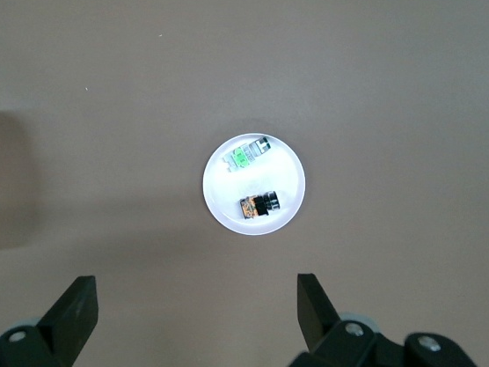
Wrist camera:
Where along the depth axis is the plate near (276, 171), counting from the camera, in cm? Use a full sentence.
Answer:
Looking through the camera, the plate near (276, 171) is about 62.6 centimetres away.
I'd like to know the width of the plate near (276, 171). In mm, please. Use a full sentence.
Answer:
From the image, the width of the plate near (276, 171) is estimated at 182 millimetres.
